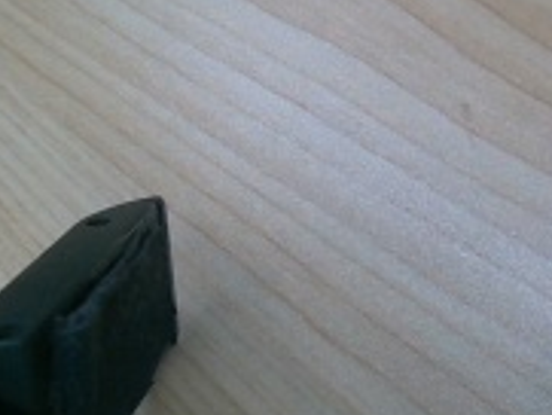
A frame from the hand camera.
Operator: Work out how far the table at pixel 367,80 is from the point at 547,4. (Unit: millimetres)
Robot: About 42 millimetres, straight-line.
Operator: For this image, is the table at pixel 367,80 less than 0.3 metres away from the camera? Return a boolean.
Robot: True
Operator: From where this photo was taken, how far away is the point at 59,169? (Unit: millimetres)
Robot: Close to 122 millimetres.
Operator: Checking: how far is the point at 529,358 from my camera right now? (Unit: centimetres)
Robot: The camera is 9.6 centimetres from the point at 529,358.
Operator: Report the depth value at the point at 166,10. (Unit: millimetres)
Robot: That's 137 millimetres.
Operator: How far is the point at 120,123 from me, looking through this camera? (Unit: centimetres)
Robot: I'd say 12.5 centimetres.
